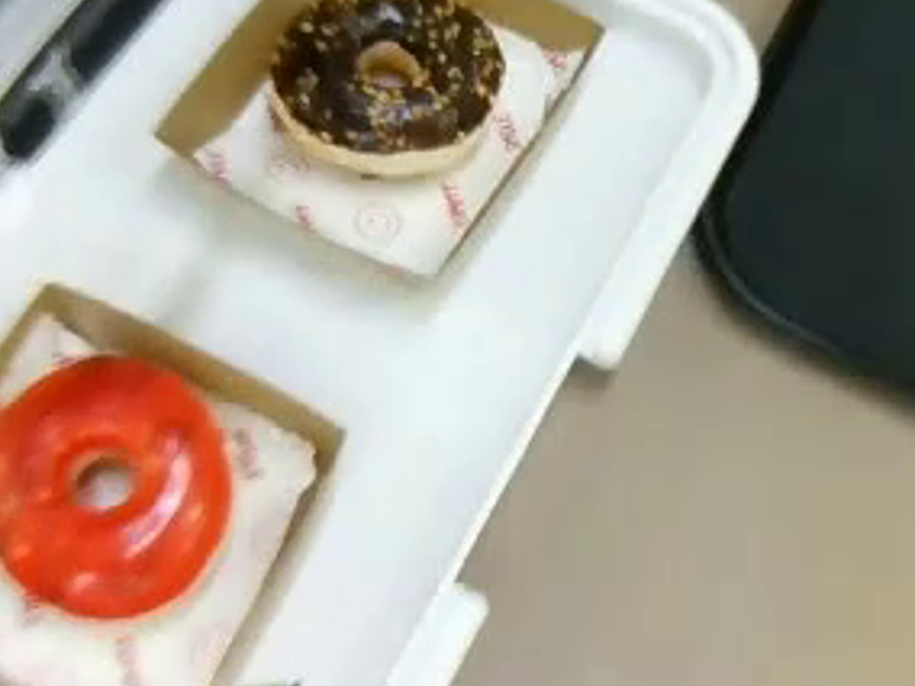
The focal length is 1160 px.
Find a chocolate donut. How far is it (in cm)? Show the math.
Position in the image: (388, 75)
Opposite edges: (281, 44), (489, 113)
Apparent size = √((489 − 281)² + (113 − 44)²) = 219 px
True size ≈ 8.9 cm
Distance from the camera = focal length × true size / apparent size = 1160 × 8.9 / 219 = 47.1 cm
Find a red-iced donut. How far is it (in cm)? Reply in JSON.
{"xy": [107, 478], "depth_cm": 37.9}
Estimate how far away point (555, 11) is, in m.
0.475
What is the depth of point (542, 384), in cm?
43.7
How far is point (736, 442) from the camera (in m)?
0.447
